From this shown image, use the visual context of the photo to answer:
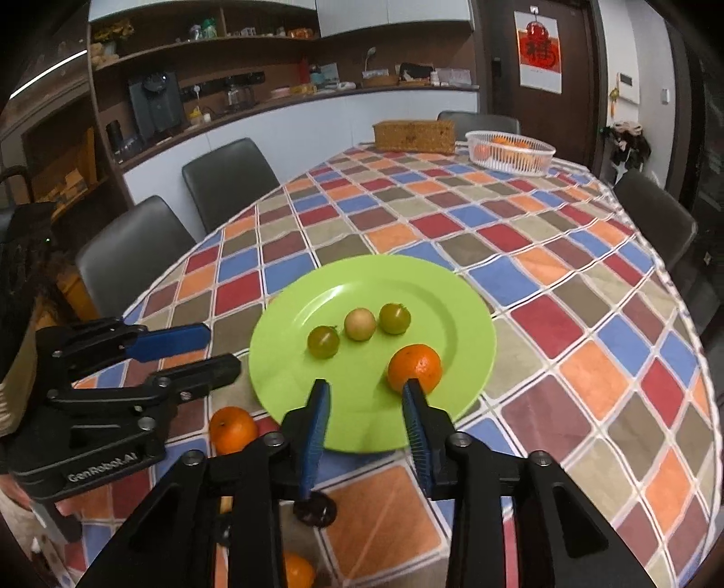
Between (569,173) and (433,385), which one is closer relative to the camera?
(433,385)

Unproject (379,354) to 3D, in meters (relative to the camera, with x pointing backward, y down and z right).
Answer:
(-0.239, 0.037, 0.011)

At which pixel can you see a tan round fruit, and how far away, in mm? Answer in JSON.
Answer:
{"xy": [360, 324], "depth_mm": 242}

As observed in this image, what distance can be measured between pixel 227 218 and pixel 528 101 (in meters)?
2.153

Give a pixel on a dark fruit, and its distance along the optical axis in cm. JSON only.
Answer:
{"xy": [316, 508], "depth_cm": 13.8}

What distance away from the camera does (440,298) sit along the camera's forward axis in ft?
0.875

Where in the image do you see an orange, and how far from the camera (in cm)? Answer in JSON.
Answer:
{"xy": [415, 367], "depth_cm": 18.8}

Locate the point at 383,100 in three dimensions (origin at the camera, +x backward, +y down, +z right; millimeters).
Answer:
(-1461, -1402, 112)

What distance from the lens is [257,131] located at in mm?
1022

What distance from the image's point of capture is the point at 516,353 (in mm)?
224

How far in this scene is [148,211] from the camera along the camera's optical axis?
622 millimetres

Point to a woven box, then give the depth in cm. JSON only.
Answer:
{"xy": [414, 136], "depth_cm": 72.0}

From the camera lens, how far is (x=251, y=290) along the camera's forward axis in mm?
339

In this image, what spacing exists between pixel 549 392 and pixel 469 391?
0.081 meters

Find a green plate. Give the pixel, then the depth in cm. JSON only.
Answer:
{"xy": [462, 335], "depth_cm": 23.0}

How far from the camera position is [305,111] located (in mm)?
1246

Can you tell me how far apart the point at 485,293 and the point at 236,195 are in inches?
39.21

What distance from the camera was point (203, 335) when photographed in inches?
6.18

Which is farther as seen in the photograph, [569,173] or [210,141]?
[210,141]

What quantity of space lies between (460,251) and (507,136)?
2.138 ft

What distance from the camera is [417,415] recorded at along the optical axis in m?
0.089
